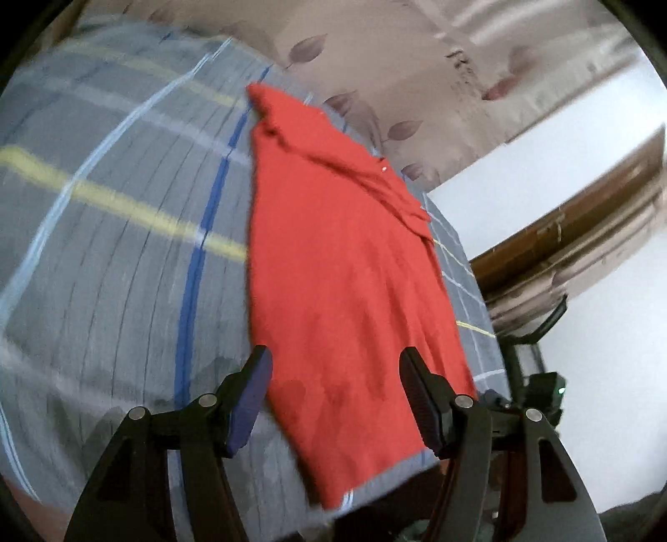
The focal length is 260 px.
(1) Could you estimate how far the surface at (494, 202) is from the camera?
Solution: Around 75 centimeters.
(2) Distance, the surface at (201, 93) to the surface at (180, 263)?
Solution: Around 23 centimeters.
(3) Give me the depth of the surface at (201, 93).
Solution: Around 21 centimeters.
(4) How far into the scene is the surface at (306, 116), counting from the camera?
Solution: Around 31 centimeters.
(5) Need depth of the surface at (399, 423) from the camera.
Solution: Around 19 centimeters.
(6) Which one's further back, the surface at (322, 135) or the surface at (180, 263)?
Solution: The surface at (322, 135).
